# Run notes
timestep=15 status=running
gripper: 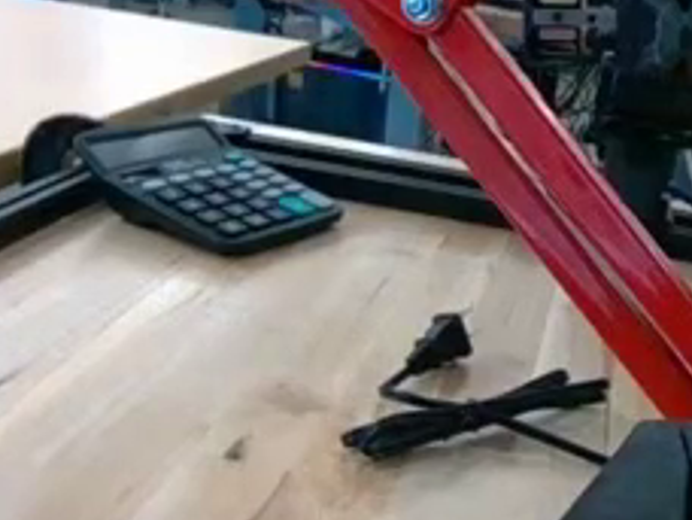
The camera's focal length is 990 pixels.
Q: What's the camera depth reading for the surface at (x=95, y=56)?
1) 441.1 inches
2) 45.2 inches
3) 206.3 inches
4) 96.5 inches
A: 2
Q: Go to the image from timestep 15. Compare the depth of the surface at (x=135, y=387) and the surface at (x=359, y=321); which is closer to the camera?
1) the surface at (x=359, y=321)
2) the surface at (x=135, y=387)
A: 2
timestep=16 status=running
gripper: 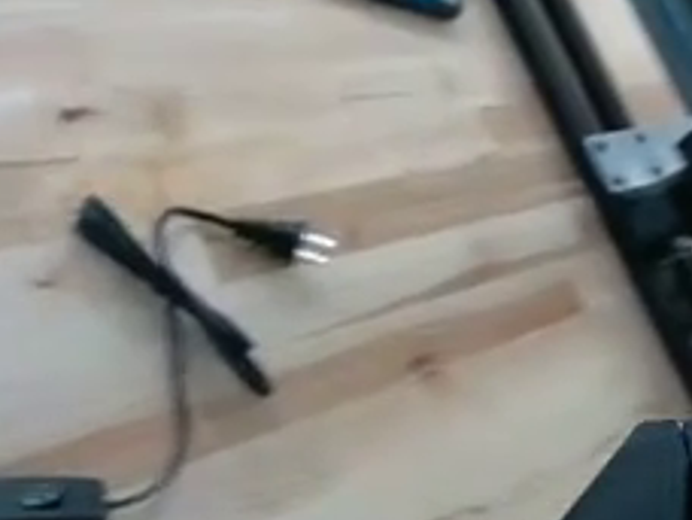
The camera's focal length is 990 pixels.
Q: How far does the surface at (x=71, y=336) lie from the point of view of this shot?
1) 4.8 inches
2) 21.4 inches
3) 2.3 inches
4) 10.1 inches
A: 2
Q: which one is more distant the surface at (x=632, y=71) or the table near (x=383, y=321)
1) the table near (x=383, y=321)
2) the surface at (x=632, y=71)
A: 2
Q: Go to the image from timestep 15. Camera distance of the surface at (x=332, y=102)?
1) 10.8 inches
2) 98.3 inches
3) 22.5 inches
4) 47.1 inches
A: 2
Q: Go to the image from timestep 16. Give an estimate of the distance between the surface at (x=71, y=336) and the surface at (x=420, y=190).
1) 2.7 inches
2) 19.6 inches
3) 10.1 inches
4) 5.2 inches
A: 3
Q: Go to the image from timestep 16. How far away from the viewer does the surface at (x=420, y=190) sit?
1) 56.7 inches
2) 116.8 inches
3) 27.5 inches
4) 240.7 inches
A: 3
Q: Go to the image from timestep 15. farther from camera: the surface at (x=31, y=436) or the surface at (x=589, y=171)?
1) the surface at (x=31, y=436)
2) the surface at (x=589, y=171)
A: 1
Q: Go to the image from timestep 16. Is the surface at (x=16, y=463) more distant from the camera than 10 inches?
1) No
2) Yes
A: 2
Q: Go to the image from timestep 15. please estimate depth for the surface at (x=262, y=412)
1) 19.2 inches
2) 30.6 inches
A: 1
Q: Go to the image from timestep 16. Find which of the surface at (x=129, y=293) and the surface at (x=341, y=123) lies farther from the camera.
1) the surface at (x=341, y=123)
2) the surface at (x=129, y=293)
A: 1
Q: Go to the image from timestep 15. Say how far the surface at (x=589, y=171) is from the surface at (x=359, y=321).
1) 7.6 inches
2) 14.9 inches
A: 2
